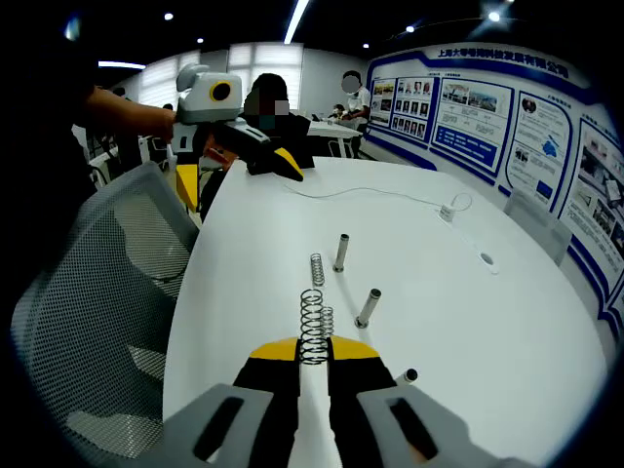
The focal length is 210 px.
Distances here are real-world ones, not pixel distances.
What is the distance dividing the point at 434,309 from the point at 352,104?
2.898m

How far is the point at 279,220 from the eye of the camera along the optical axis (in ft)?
1.276

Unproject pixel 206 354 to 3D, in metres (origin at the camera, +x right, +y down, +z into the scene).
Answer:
(-0.116, 0.120, 0.171)

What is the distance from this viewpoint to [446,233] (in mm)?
421

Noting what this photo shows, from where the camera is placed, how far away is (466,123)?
1.646 m

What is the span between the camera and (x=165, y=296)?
246 millimetres

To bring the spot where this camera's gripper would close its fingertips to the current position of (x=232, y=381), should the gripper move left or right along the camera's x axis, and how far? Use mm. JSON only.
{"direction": "left", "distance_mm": 85}

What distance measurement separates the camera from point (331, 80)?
3525 mm

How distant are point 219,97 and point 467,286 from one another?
46.2cm

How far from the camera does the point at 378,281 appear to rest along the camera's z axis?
0.284m

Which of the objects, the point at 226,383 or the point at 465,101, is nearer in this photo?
the point at 226,383

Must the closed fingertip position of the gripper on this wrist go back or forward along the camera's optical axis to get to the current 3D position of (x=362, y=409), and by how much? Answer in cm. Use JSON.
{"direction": "back", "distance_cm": 8.1}

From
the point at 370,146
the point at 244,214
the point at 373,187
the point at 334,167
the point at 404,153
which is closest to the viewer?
the point at 244,214

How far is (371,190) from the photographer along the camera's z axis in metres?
0.565

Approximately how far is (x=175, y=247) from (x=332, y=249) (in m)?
0.276

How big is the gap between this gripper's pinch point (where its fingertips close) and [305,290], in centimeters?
13.7

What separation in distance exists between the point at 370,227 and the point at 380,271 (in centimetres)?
12.4

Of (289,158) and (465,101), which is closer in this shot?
(289,158)

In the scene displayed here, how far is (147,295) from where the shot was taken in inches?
8.37

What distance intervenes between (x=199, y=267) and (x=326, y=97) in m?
4.766

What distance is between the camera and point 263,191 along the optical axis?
1.622ft

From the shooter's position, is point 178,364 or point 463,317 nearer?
point 178,364

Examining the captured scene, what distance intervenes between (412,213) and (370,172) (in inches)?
12.16

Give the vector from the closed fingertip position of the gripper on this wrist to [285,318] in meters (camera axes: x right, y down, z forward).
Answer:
(-0.039, 0.027, 0.099)

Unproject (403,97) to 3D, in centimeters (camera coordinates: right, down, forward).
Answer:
(150.4, -247.7, 264.8)

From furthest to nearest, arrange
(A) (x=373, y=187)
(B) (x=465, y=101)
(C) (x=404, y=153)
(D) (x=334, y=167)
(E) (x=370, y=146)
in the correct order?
(E) (x=370, y=146), (C) (x=404, y=153), (B) (x=465, y=101), (D) (x=334, y=167), (A) (x=373, y=187)

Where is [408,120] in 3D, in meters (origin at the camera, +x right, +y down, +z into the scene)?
(1.523, -1.991, 2.710)
